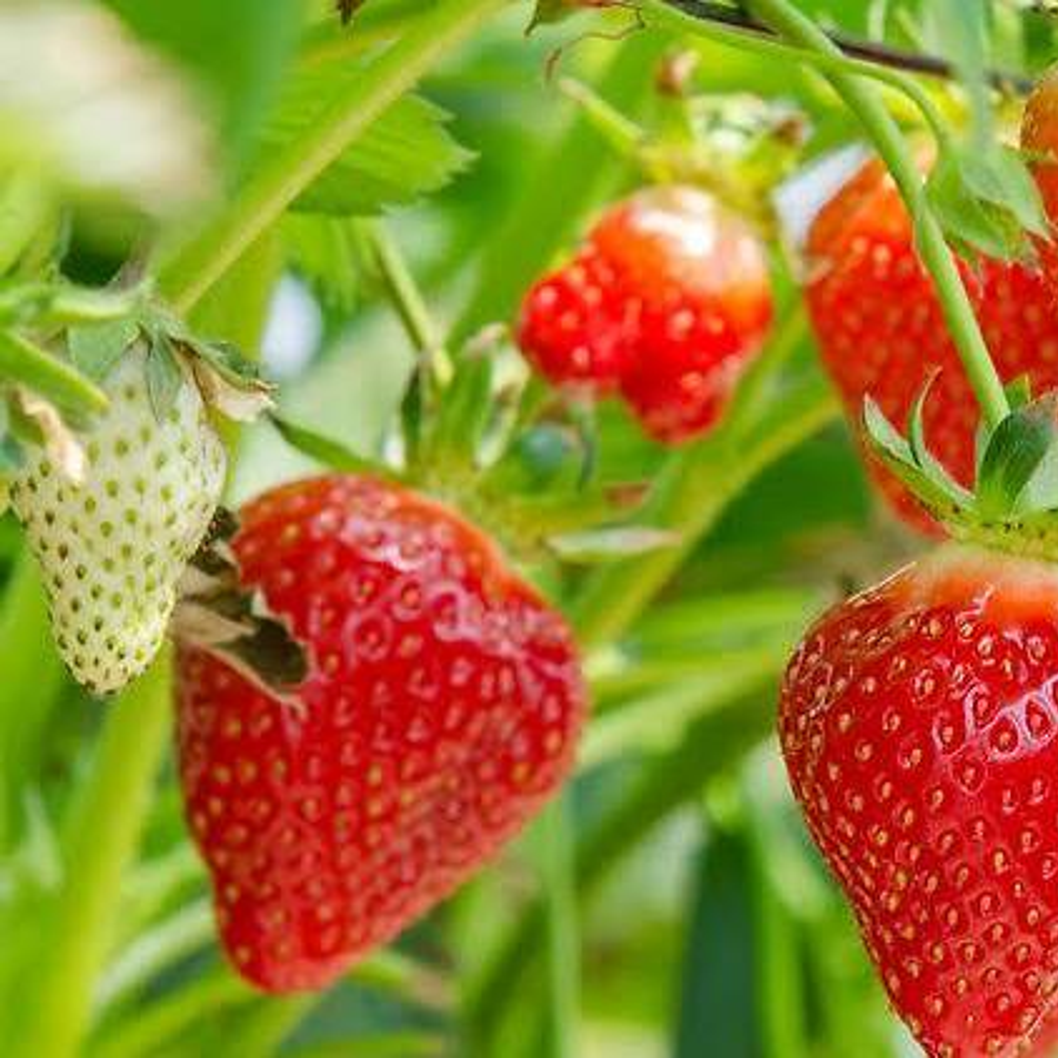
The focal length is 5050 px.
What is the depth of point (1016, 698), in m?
0.369
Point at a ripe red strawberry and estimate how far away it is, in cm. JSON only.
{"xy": [369, 728], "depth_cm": 40.4}
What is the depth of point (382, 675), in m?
0.405
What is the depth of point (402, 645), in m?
0.406
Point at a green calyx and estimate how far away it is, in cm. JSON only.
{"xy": [500, 457], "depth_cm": 42.4}
